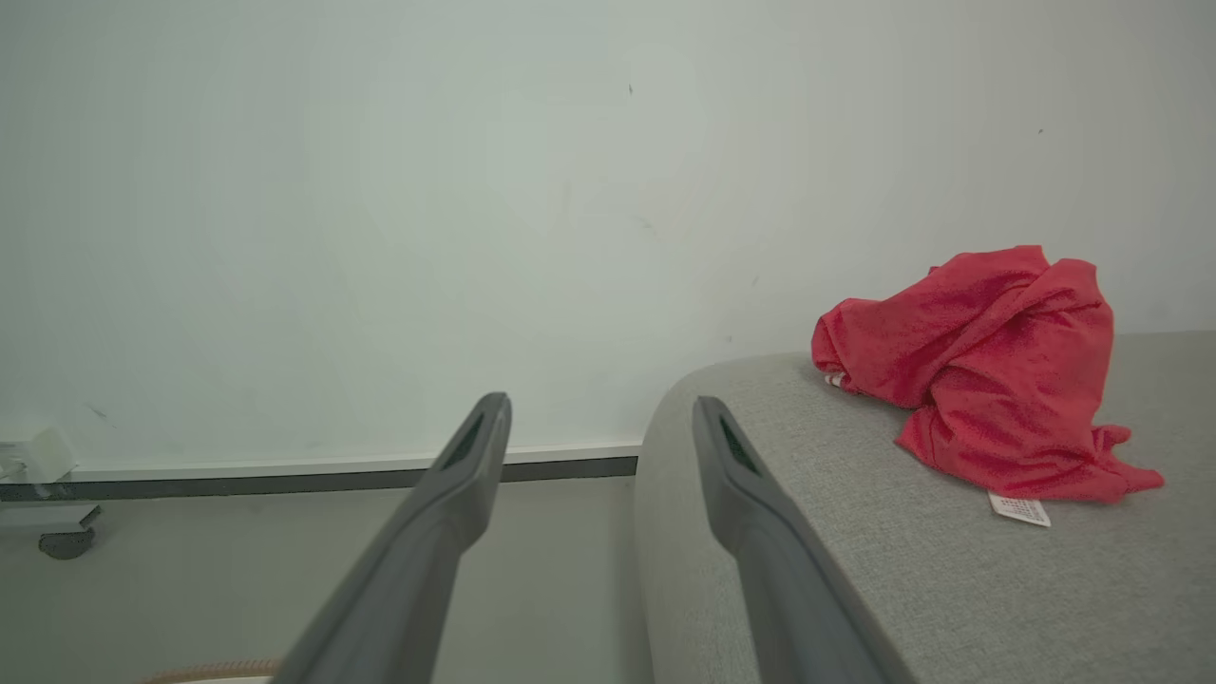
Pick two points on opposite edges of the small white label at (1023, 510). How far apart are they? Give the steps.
Physical span: about 2.8 cm
Opposite edges: (991, 505), (1047, 515)
Span in pixels = sqrt((1047 - 991)^2 + (515 - 505)^2) = 57 px
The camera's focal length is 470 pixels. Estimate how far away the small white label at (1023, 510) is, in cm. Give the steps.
Distance from the camera = focal length * physical span / span in pixels = 470 * 2.8 / 57 = 23.1 cm
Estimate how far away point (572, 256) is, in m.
0.642
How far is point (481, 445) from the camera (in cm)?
9.2
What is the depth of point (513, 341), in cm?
70.0
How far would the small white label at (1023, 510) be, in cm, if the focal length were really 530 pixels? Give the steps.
Distance from the camera = focal length * physical span / span in pixels = 530 * 2.8 / 57 = 26.0 cm
